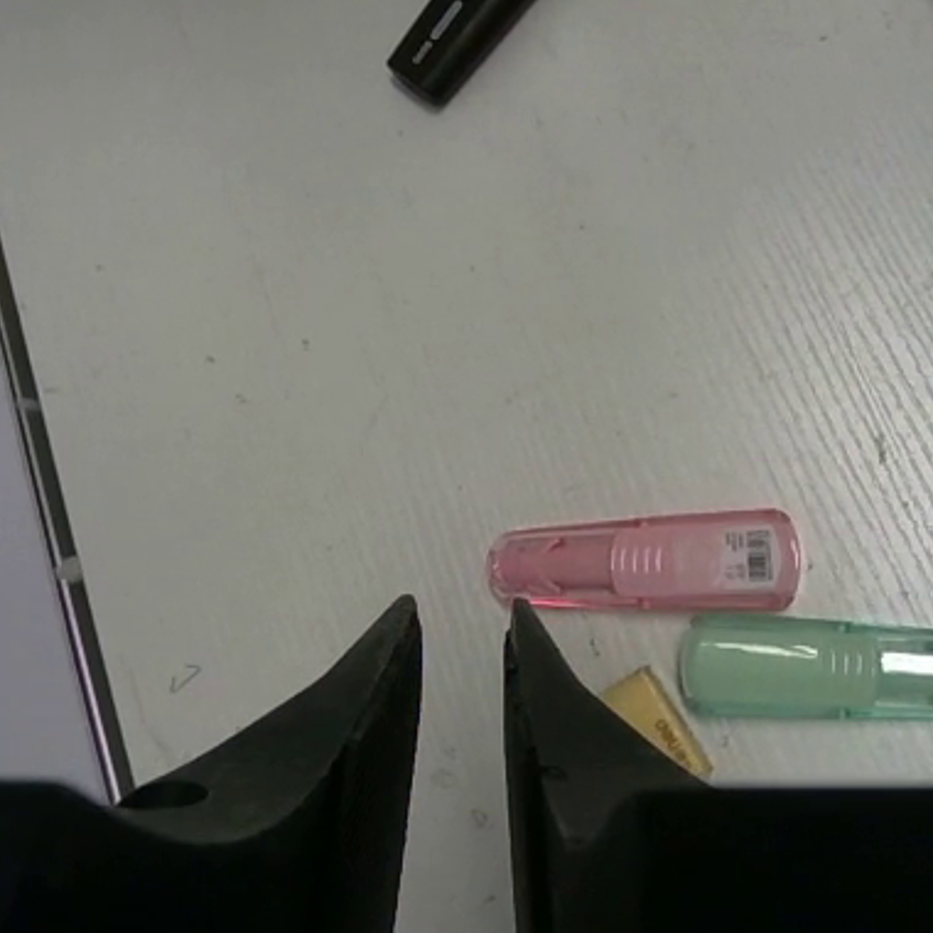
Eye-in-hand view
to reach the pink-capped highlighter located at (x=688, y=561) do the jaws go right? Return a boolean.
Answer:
true
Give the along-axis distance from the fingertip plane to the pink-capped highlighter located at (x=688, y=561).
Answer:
About 7.0 cm along the axis.
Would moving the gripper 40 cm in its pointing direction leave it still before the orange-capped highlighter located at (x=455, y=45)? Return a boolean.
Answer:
false
